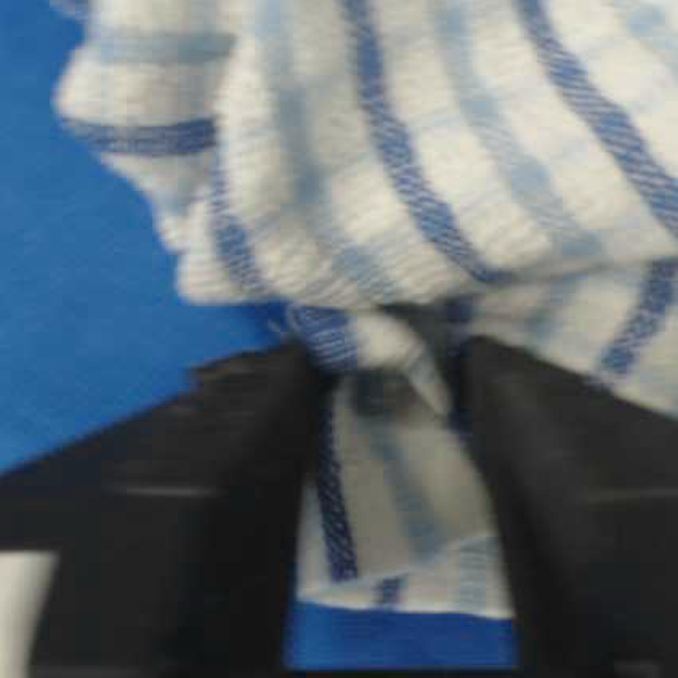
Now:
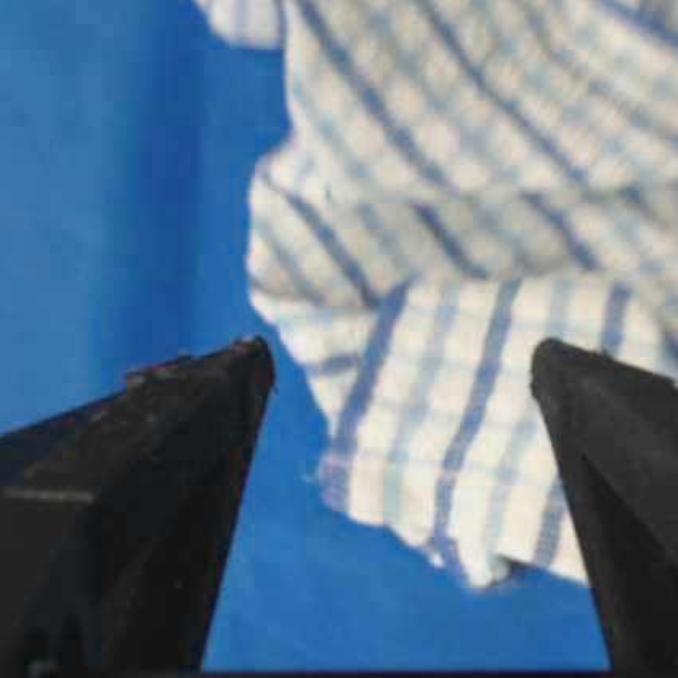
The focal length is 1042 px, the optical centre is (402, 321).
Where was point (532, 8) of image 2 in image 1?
out of view
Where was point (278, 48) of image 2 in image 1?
out of view
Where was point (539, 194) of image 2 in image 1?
out of view
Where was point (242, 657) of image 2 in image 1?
out of view
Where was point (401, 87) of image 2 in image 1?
out of view
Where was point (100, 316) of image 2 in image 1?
out of view
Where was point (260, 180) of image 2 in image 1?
out of view
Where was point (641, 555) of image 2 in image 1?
on the gripper
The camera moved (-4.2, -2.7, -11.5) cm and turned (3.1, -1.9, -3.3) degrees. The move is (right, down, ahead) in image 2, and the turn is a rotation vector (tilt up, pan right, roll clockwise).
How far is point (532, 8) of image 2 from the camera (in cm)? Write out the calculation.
Same point in image 1: out of view, so can't triangulate
Depth by eye: about 30.3 cm
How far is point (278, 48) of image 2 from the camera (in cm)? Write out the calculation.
Same point in image 1: out of view, so can't triangulate
Depth by eye: about 31.4 cm
